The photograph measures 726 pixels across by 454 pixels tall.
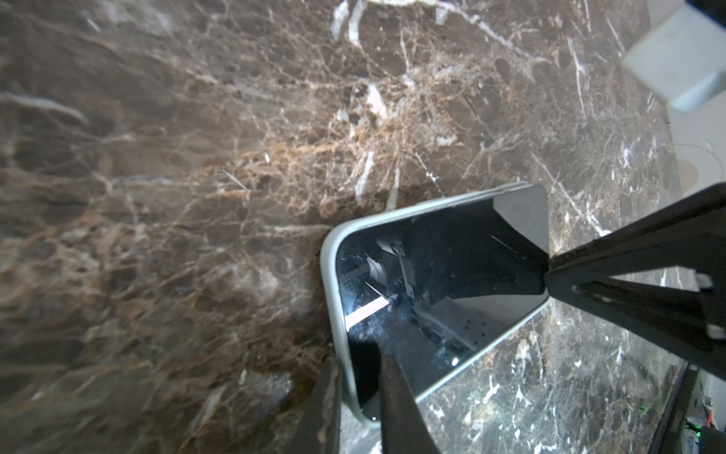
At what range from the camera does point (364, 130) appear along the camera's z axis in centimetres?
11.4

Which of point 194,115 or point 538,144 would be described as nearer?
point 194,115

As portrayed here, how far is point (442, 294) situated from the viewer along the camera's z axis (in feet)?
0.378

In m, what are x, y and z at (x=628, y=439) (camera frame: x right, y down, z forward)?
(0.243, 0.179, 0.229)

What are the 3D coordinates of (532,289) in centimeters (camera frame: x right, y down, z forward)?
(10.0, 3.4, 14.8)

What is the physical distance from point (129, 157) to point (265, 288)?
54 millimetres

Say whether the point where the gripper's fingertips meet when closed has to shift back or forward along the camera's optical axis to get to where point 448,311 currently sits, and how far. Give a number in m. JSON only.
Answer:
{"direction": "forward", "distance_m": 0.022}

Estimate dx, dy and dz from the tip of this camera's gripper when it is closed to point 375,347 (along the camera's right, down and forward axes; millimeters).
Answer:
(7, -8, 3)

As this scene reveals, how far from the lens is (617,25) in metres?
0.292

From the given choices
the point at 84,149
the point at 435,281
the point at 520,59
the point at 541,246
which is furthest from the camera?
the point at 520,59

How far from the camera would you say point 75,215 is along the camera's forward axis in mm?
67

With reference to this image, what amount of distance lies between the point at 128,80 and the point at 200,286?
0.061m

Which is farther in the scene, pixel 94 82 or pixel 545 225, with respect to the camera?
pixel 545 225

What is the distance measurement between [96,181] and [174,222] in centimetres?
2.0

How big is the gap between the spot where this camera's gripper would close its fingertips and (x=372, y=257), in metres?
0.040

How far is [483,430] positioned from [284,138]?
170 millimetres

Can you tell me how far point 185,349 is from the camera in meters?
0.077

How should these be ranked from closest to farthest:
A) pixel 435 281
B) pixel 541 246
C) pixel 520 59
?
pixel 435 281 → pixel 541 246 → pixel 520 59

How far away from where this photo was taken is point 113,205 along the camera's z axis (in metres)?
0.071

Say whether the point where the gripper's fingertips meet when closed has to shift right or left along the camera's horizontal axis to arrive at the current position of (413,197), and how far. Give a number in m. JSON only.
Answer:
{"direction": "right", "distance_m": 0.027}

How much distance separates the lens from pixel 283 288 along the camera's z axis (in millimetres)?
92

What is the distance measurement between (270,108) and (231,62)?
0.059ft

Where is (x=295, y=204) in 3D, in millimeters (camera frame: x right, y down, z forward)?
(-24, -8, 96)

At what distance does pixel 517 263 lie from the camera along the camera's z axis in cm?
14.1

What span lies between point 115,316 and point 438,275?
4.40 inches

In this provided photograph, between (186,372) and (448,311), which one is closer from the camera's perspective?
(186,372)

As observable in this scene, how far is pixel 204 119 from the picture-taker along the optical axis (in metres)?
0.084
